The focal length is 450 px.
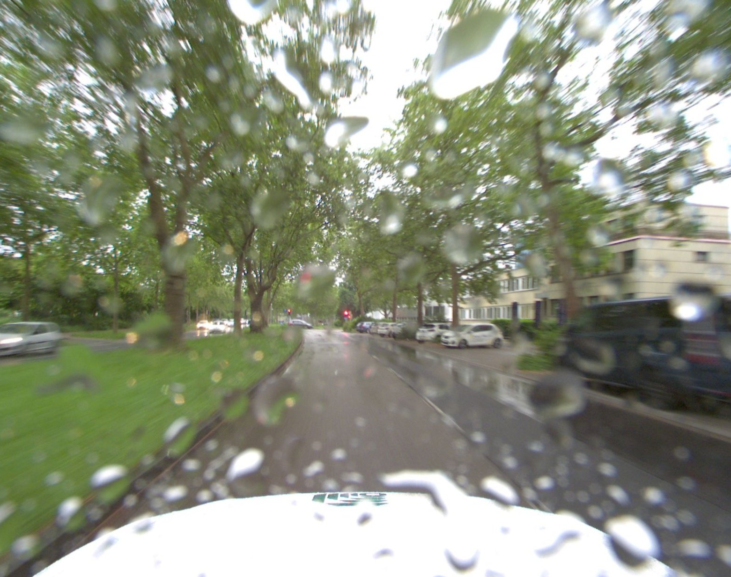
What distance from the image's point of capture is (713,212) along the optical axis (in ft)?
109

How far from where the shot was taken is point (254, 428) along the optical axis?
6410mm

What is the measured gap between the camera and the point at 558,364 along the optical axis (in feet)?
38.3

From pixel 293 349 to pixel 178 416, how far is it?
1305 centimetres

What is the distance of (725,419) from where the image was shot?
7125mm

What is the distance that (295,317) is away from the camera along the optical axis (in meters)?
61.0

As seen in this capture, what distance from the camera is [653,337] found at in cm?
828

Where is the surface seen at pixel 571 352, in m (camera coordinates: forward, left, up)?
(11.09, -4.91, -1.54)

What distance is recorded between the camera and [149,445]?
4615 mm

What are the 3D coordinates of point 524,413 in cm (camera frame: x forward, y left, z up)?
(763, -264, -208)

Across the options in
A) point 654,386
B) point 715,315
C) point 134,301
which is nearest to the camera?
point 715,315

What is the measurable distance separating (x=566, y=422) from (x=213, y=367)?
744 centimetres

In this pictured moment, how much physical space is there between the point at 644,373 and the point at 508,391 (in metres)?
2.55

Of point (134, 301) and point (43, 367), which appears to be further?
point (134, 301)

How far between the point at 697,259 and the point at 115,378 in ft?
115

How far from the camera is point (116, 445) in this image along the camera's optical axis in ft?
14.5

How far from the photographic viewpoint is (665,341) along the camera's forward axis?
8.00 m

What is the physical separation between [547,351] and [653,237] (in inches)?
838

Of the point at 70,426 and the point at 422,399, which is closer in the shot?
the point at 70,426

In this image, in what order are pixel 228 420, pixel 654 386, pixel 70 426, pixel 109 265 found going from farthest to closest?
pixel 109 265, pixel 654 386, pixel 228 420, pixel 70 426

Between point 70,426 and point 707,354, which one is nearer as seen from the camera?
point 70,426

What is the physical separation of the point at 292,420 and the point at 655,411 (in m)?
6.08

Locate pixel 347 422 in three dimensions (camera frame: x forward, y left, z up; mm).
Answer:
(6866, 292, -2053)
